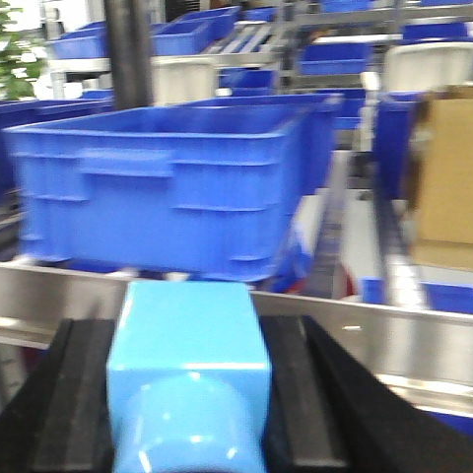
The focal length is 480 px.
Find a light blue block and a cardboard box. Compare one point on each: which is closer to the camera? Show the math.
Light blue block: at (189, 369), depth ≈ 9.0 cm
Cardboard box: at (452, 186), depth ≈ 52.5 cm
Comparison: 9.0 < 52.5
Closer to the camera: light blue block
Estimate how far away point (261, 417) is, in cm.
9.0
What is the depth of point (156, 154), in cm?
52.5
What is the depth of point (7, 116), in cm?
100.0
